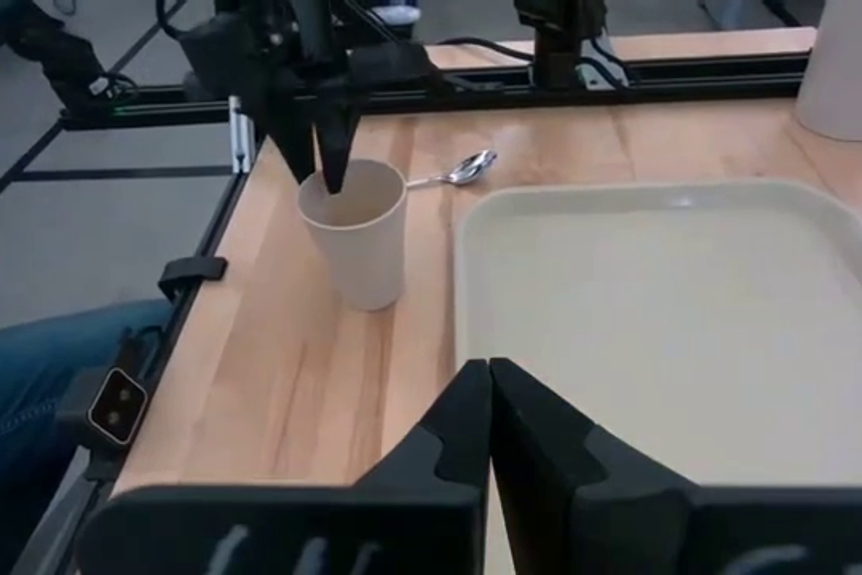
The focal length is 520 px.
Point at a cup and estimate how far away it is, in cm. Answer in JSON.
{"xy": [353, 232], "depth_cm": 35.0}
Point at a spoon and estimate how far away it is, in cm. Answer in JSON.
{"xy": [462, 171], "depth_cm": 54.0}
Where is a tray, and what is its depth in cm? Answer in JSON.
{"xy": [720, 320], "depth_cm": 39.7}
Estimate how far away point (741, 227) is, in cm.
46.3
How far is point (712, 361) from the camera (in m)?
0.373
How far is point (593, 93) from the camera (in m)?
0.603
